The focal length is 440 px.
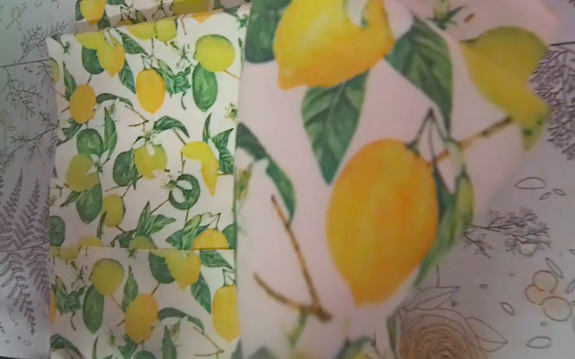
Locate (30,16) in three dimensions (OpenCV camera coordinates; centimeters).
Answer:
(-19.3, -11.5, 31.8)

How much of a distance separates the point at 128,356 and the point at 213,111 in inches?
4.86

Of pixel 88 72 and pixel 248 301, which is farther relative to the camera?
pixel 88 72

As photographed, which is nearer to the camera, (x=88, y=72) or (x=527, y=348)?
(x=527, y=348)

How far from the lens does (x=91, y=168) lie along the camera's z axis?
0.25m

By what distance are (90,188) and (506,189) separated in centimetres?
21.2

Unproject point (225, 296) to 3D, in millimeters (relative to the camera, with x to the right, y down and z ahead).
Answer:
(-30, 50, 219)

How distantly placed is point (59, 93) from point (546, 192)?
0.28 m

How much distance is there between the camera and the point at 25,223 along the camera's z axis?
31.1 centimetres

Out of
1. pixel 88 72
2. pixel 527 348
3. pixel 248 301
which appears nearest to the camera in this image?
pixel 248 301

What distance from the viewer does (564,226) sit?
18.4cm

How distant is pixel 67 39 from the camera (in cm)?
25.8

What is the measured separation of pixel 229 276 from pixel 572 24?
187mm

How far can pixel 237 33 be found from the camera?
0.22 metres

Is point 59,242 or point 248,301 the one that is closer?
point 248,301

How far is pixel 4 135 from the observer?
32.5 centimetres

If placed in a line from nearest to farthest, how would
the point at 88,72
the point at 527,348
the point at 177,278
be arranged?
the point at 527,348 < the point at 177,278 < the point at 88,72

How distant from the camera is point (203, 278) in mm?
223

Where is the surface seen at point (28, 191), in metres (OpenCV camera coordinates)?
(-0.181, 0.006, 0.311)

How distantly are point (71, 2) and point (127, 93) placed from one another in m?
0.12

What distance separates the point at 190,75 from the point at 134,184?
0.205 ft

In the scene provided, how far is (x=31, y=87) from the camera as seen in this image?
315mm

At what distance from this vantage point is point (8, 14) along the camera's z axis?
32.9 cm
